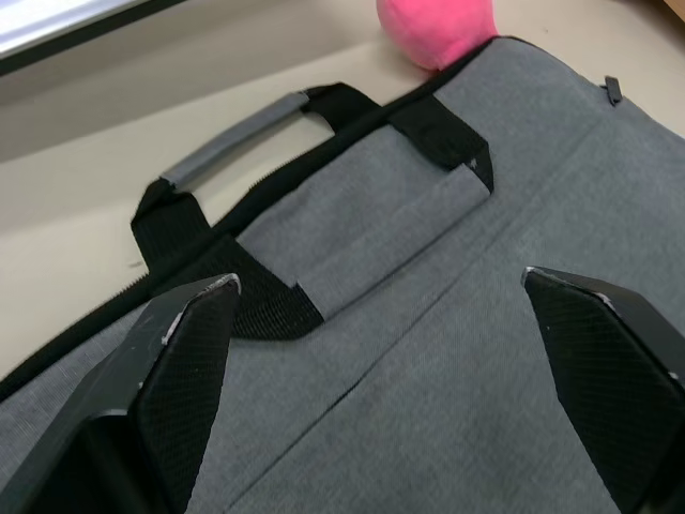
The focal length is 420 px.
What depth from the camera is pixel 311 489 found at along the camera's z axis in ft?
0.396

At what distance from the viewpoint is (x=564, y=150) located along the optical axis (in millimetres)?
203

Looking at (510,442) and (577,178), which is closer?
(510,442)

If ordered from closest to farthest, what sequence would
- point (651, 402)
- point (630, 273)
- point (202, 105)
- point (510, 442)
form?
point (651, 402), point (510, 442), point (630, 273), point (202, 105)

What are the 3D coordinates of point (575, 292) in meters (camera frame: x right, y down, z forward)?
(0.044, 0.008, 0.080)

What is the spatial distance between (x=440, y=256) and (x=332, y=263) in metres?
0.044

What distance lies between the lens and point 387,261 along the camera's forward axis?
6.31 inches

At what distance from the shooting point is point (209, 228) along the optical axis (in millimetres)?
192

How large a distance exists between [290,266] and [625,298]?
4.41 inches

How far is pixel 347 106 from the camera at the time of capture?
24.1cm

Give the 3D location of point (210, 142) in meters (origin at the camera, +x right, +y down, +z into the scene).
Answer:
(-0.069, -0.057, 0.217)

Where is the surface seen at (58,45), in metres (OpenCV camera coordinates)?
(-0.123, -0.090, 0.181)

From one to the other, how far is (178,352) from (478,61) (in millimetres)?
231

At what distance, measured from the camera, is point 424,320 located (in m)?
0.152

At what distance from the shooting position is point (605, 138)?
21.3cm

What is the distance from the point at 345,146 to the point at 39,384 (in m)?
0.148

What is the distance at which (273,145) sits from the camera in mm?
228

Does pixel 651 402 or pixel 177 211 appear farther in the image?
pixel 177 211

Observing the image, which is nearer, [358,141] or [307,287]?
[307,287]

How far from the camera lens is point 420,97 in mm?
224

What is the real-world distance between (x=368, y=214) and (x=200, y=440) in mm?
118

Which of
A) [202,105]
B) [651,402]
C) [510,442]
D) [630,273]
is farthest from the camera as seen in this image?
[202,105]

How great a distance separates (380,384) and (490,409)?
0.037 meters
